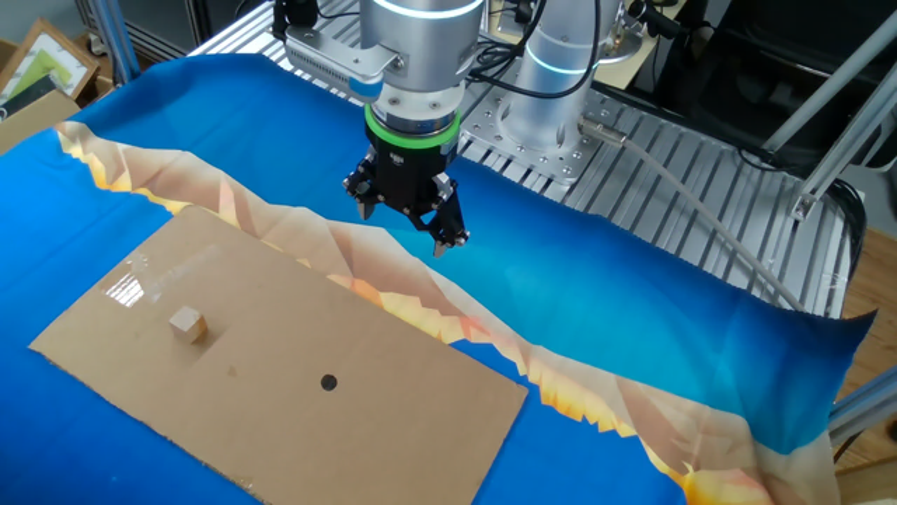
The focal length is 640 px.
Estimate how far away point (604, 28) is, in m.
0.969
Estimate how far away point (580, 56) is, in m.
0.995
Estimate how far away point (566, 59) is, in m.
0.998
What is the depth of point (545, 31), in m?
0.984
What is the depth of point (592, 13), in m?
0.936
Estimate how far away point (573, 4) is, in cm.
93.1
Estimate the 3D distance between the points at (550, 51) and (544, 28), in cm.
3.5
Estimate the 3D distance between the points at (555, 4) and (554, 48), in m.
0.067
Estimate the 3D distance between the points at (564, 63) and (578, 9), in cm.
9.3
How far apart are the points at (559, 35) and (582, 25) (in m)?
0.037
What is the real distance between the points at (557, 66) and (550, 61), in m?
0.014
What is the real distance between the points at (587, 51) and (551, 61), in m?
0.058
